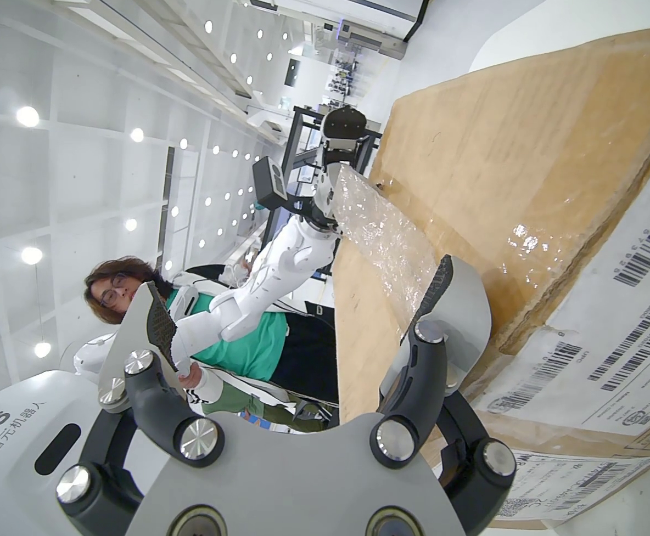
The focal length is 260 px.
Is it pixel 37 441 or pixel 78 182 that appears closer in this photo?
pixel 37 441

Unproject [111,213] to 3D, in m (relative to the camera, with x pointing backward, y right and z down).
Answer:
(-3.312, -2.885, -0.731)

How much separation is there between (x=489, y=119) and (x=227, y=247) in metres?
6.466

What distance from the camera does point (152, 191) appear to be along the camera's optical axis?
155.92 inches

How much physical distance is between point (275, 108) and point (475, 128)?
20.421 feet

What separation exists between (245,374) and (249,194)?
230.77 inches

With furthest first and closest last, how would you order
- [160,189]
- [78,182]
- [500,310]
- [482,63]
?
[160,189] → [78,182] → [482,63] → [500,310]

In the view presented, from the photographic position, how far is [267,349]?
884 millimetres

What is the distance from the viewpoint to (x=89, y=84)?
2.497 m

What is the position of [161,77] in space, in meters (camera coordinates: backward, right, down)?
(-3.441, -2.365, -2.734)

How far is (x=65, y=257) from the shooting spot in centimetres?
288.5

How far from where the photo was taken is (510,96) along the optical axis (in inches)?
3.86

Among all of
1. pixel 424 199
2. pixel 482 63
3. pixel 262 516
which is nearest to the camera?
pixel 262 516

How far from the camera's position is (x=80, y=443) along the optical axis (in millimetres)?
305

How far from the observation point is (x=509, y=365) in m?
0.087

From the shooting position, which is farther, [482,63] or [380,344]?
[482,63]

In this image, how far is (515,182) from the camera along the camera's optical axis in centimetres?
9.0

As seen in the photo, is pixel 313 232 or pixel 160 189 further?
pixel 160 189

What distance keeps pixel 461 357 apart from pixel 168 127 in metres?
5.084

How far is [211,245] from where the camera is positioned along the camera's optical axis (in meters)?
5.952

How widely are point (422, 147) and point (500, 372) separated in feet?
0.469

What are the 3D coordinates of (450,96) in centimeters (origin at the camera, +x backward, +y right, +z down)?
(-14.8, 7.3, -10.0)

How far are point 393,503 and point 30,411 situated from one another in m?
0.476
